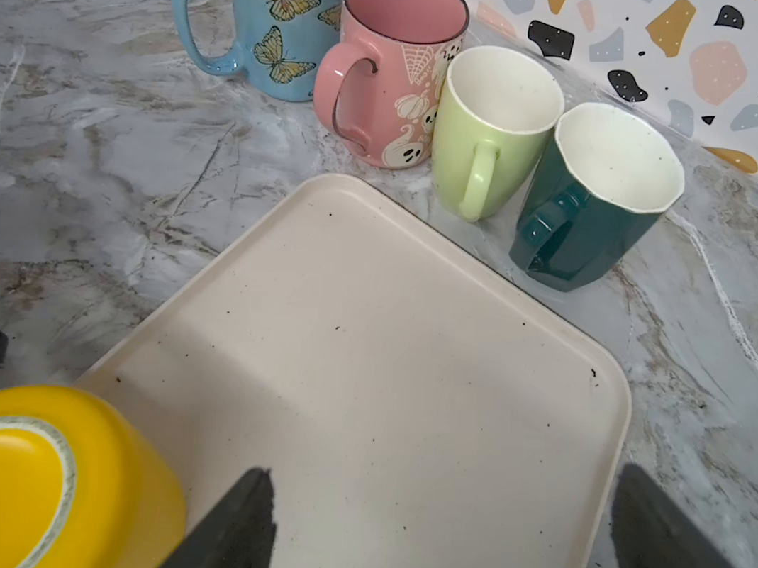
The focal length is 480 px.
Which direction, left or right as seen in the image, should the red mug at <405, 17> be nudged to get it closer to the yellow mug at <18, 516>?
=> left
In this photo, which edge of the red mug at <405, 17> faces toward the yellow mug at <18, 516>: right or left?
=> left
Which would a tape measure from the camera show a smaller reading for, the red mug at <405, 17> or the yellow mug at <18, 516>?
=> the yellow mug
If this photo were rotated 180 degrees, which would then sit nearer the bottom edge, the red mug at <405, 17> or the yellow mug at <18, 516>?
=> the red mug
